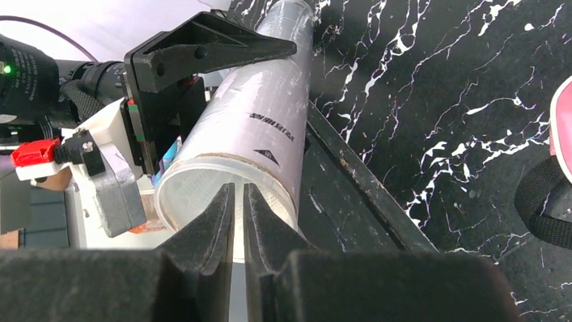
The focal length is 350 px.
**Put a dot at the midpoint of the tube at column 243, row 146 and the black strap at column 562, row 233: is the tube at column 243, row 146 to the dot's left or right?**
left

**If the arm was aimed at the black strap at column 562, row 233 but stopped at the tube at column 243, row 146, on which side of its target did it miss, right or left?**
left

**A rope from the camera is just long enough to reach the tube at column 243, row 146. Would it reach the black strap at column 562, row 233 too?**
no

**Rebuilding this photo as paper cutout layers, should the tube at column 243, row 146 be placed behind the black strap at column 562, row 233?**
no

